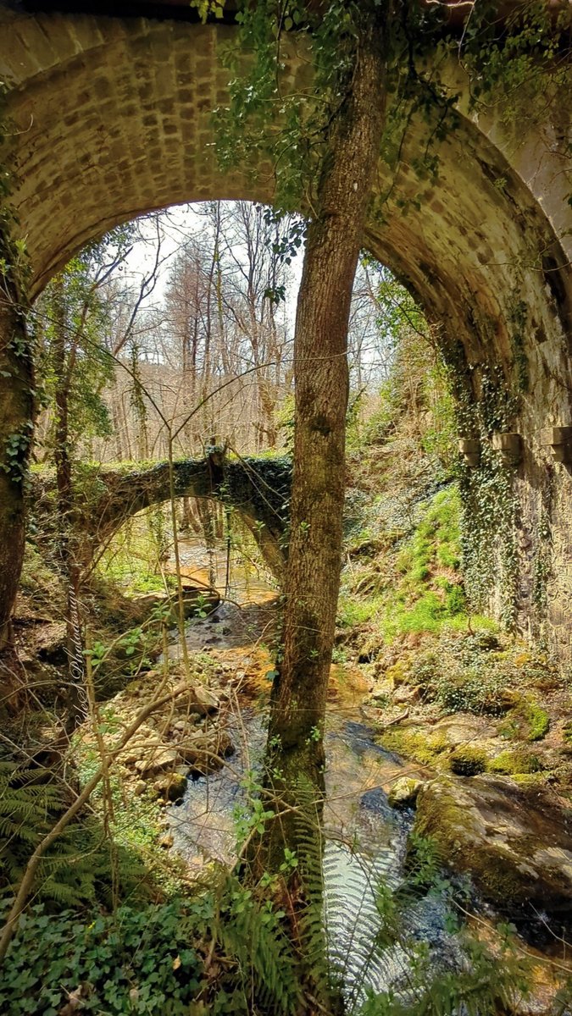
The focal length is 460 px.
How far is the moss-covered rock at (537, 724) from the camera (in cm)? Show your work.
Edge pixels: (533, 702), (536, 740)
Actual size ≈ 36.2 cm
Size in pixels = √((536 - 533)² + (740 - 702)²) = 38 px
Depth = focal length · actual size / size in pixels = 460 · 36.2 / 38 = 438.2 cm
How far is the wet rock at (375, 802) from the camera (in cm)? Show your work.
Edge pixels: (380, 787), (380, 816)
Actual size ≈ 26.0 cm
Size in pixels = 816 - 787 = 29 px
Depth = focal length · actual size / size in pixels = 460 · 26.0 / 29 = 412.4 cm
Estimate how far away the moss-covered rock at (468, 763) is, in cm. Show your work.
Edge pixels: (448, 760), (488, 760)
Actual size ≈ 37.3 cm
Size in pixels = 488 - 448 = 40 px
Depth = focal length · actual size / size in pixels = 460 · 37.3 / 40 = 428.9 cm
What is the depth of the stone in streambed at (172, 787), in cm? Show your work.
Edge pixels: (153, 787), (187, 787)
Actual size ≈ 30.5 cm
Size in pixels = 187 - 153 = 34 px
Depth = focal length · actual size / size in pixels = 460 · 30.5 / 34 = 412.6 cm
